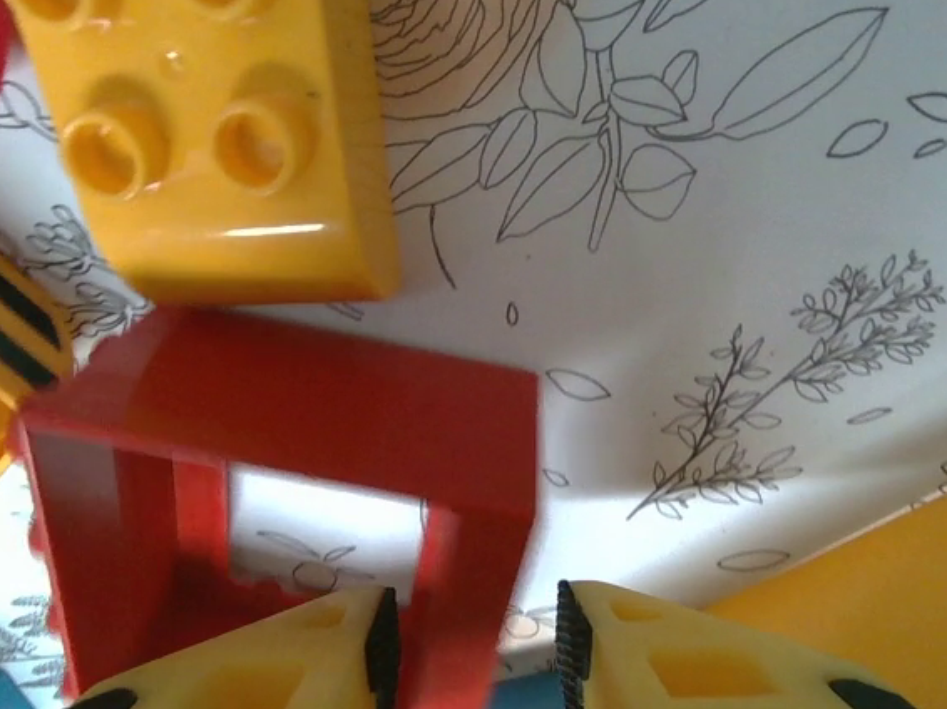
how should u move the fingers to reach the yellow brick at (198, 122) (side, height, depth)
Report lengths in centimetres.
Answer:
left by 2.9 cm, up by 6.6 cm, forward by 0.1 cm
